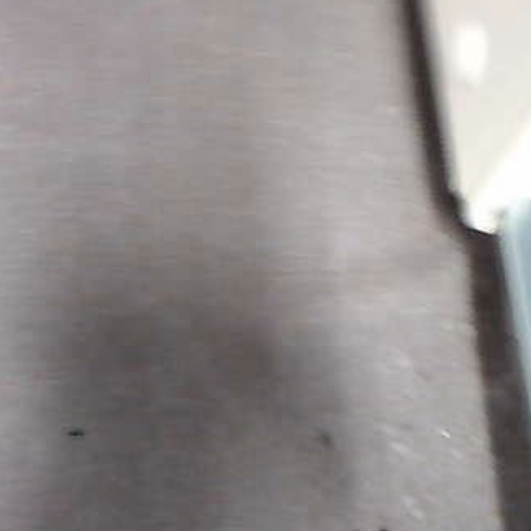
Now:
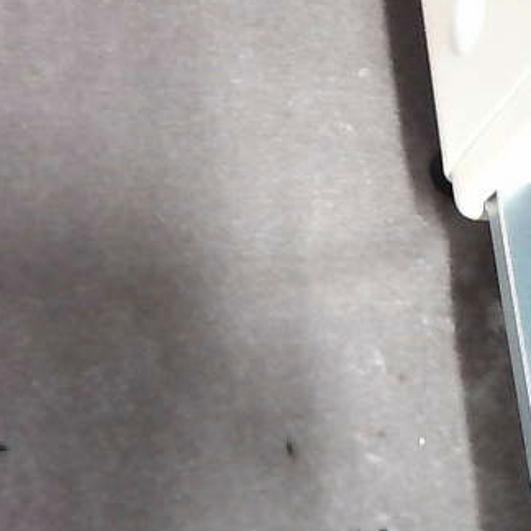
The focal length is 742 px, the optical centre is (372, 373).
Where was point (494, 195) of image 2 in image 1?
[504, 211]
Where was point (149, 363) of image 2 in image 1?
[202, 363]
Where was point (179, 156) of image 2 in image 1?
[229, 187]
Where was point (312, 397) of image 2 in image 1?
[344, 393]
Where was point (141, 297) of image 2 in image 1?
[196, 307]
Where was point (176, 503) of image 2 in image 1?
[224, 483]
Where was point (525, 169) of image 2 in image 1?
[529, 185]
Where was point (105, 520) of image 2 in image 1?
[164, 496]
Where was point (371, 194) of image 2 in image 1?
[398, 215]
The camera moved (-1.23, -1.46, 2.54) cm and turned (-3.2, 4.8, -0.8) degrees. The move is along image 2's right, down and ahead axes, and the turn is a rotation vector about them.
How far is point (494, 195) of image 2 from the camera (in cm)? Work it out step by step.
In image 1: (504, 211)
Lens distortion: small
With the camera's turn undone = (504, 211) rotated by (3.2, -4.8, 0.8) degrees = (445, 171)
Shift in x = 445 − 494 = -49 px
Pixels from centre = 445 − 372 = 73 px
Depth = (focal length × move right − pixels from centre × move ahead) ÷ shift = (742 × (-1.23) − 73 × 2.54) ÷ (-49) = (-912.66 − 185.42) ÷ (-49) = -1098.08 ÷ (-49) = 22.4 cm
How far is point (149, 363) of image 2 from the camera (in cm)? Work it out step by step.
In image 1: (202, 363)
Lens distortion: small
With the camera's turn undone = (202, 363) rotated by (3.2, -4.8, 0.8) degrees = (135, 318)
Shift in y = 318 − 363 = -45 px
Pixels from centre = 318 − 373 = -55 px
Depth = (focal length × move down − pixels from centre × move ahead) ÷ shift = (742 × (-1.46) − (-55) × 2.54) ÷ (-45) = (-1083.32 − (-139.7)) ÷ (-45) = -943.62 ÷ (-45) = 21.0 cm
